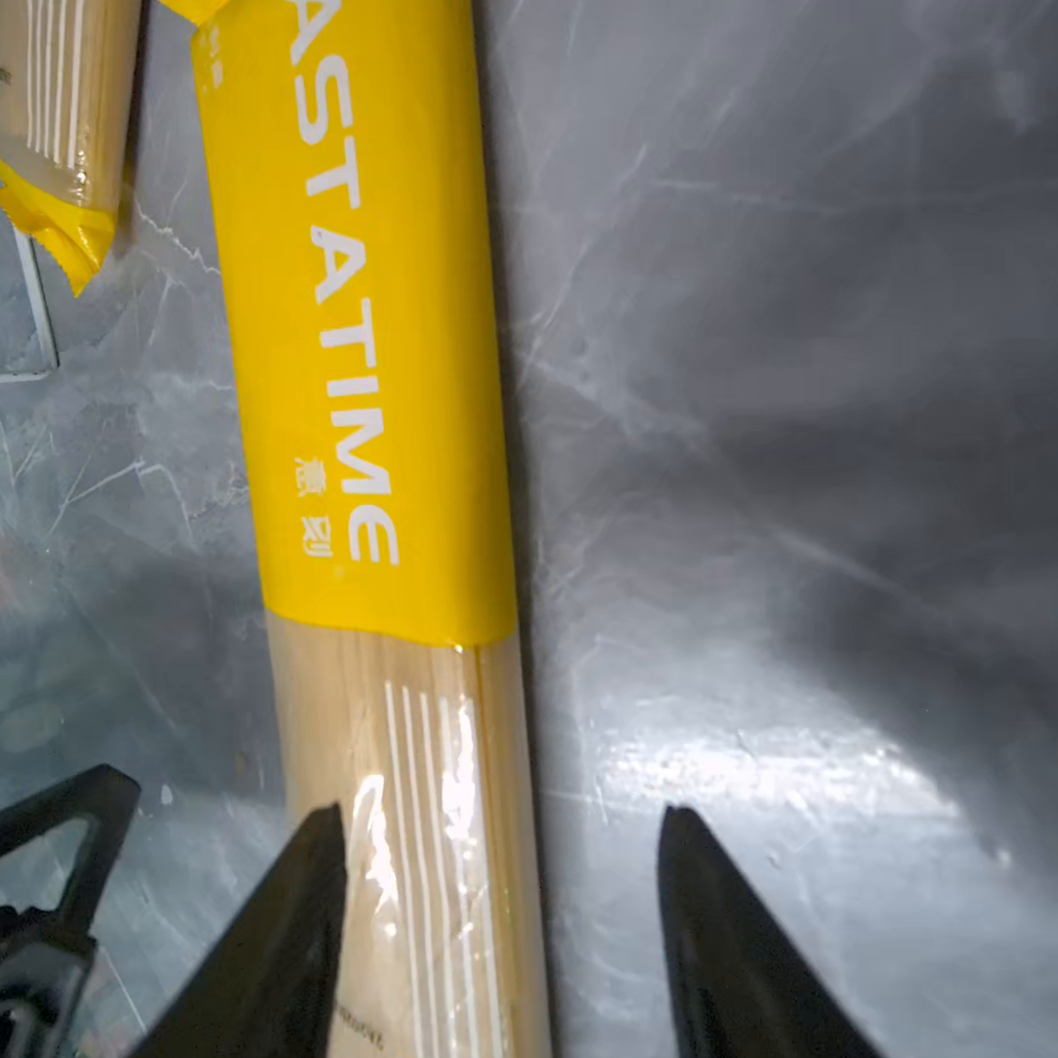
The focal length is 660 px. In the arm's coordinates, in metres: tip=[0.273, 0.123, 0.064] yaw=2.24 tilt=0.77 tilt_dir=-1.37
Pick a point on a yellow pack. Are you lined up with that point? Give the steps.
Yellow pack: pixel (331, 43)
Where the gripper would land if it went straight down: (654, 699)
Error right in the picture ≈ -0.058 m
Error up in the picture ≈ 0.123 m
Picture right, in the arm's axes = (cos(yaw), sin(yaw)) = (cos(2.24), sin(2.24)) = (-0.620, 0.784)
Picture up, in the arm's axes = (-sin(yaw), cos(yaw)) = (-0.784, -0.620)
Move = error right × picture right + error up × picture up = -0.058 × (-0.620, 0.784) + 0.123 × (-0.784, -0.620) = (-0.060, -0.122) m
Goal = tip + move = (0.273, 0.123) + (-0.060, -0.122) = (0.213, 0.001) m
Distance to move = √((-0.060)² + (-0.122)²) = 0.136 m
Lined up (within 0.02 m)? 0.136 ≥ 0.02, so no
